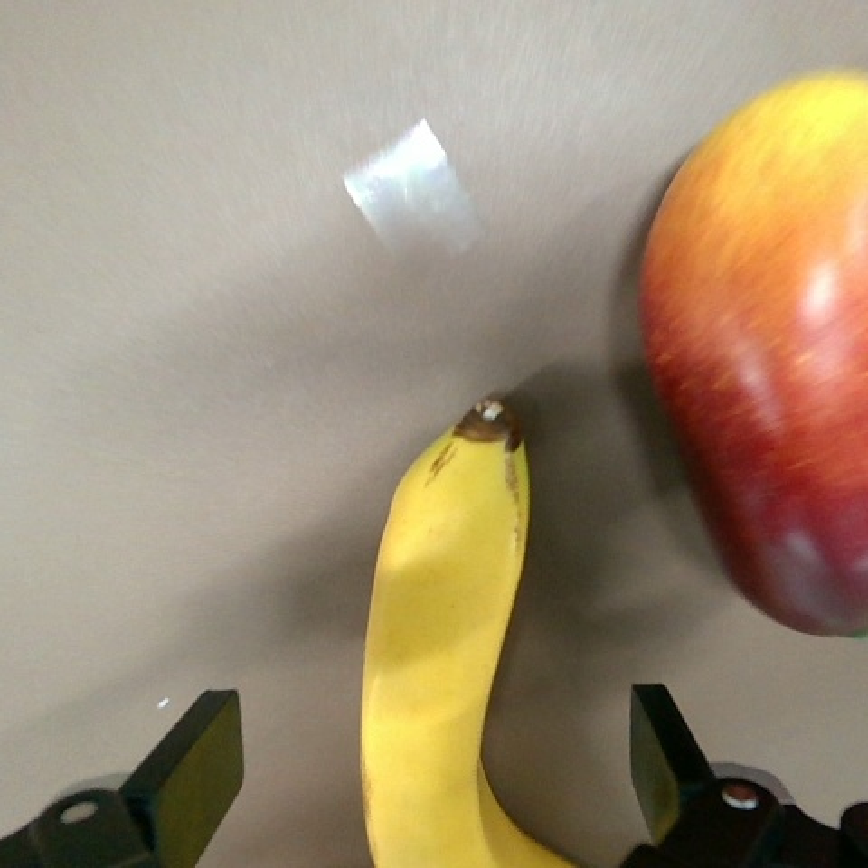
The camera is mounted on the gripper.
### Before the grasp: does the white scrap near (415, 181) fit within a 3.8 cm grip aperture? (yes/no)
yes

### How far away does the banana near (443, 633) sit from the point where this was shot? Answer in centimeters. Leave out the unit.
16.5

